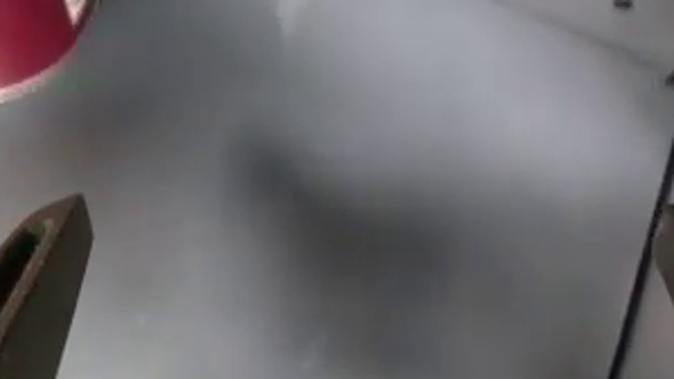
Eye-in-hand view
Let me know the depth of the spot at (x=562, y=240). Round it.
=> Around 21 cm.
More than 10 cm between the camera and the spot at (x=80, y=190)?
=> Yep.
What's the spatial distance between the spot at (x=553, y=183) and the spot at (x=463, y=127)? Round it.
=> Around 3 cm.
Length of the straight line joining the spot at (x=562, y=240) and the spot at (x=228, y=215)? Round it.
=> Around 10 cm.
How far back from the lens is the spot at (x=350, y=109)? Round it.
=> Around 22 cm.
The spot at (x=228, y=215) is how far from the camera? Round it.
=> Around 20 cm.
